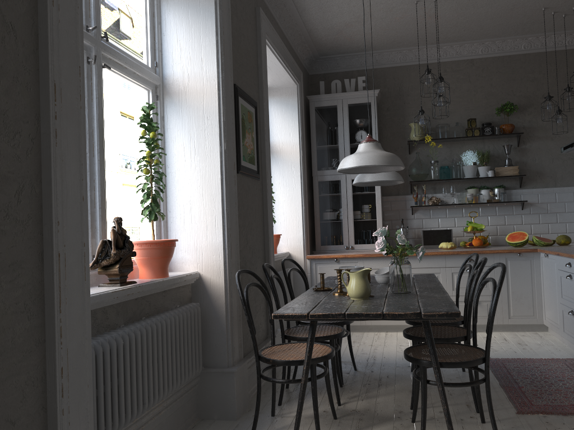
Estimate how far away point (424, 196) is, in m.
5.98
